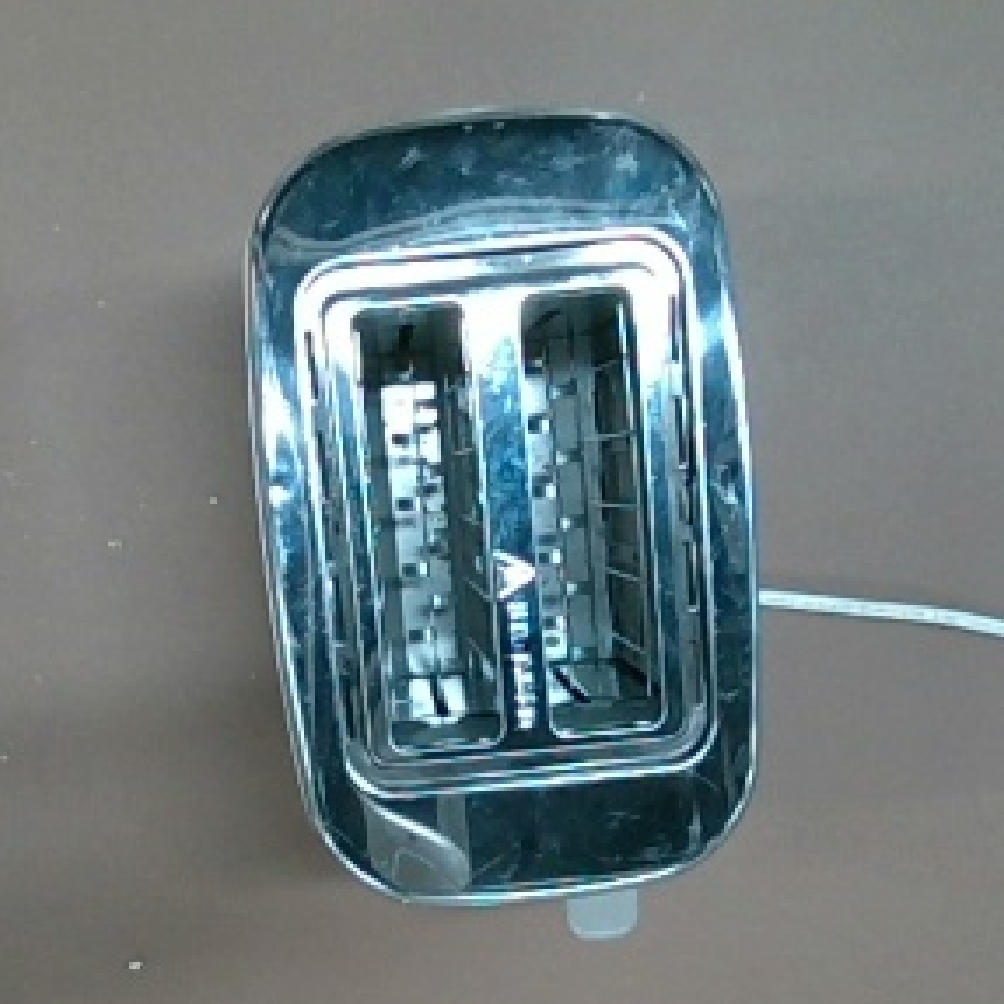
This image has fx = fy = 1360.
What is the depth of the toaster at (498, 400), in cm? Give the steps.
True size ≈ 24.6 cm
Edges: (460, 121), (565, 890)
Size in pixels = √((565 − 460)² + (890 − 121)²) = 776 px
Distance = focal length × true size / size in pixels = 1360 × 24.6 / 776 = 43.1 cm
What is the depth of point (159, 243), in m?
0.585
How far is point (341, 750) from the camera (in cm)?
43.7
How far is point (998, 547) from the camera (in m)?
0.608
